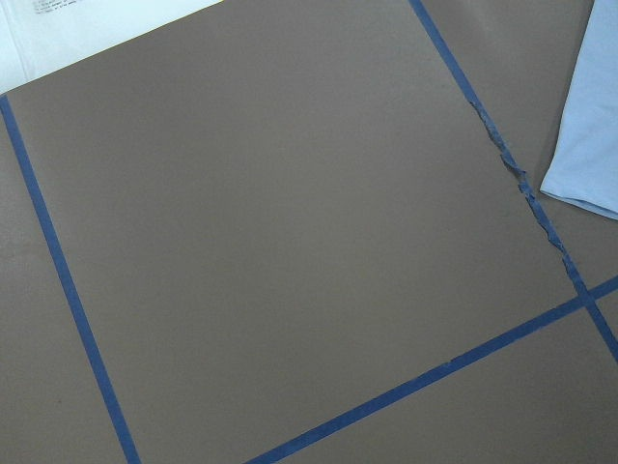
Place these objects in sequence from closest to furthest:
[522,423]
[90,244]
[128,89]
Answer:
[522,423] < [90,244] < [128,89]

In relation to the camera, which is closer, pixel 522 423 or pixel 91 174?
pixel 522 423

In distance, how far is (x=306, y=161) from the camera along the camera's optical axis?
41.2cm

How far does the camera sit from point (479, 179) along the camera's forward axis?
1.339ft

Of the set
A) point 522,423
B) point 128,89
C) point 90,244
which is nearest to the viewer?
point 522,423

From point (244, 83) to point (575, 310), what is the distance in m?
0.361

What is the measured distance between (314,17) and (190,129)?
6.42 inches

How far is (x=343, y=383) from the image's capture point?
37.7 centimetres

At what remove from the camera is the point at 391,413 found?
372 mm

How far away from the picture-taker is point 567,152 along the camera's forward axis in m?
0.409

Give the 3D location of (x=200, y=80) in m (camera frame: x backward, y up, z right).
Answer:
(-0.428, 0.147, -0.104)

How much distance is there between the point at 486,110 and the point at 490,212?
3.84 inches

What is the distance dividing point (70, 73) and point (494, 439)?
50.4 centimetres

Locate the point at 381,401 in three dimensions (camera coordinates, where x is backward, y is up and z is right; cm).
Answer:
(-37.4, -13.9, 6.0)

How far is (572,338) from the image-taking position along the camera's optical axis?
1.252 ft

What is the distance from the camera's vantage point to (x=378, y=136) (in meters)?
0.416

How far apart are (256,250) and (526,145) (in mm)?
266

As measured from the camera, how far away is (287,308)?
0.388m

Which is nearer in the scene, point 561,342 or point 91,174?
point 561,342

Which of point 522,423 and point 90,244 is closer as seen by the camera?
point 522,423

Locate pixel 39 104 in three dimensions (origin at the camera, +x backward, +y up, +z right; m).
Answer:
(-0.425, 0.123, -0.257)

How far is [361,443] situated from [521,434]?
0.132m

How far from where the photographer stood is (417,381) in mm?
377
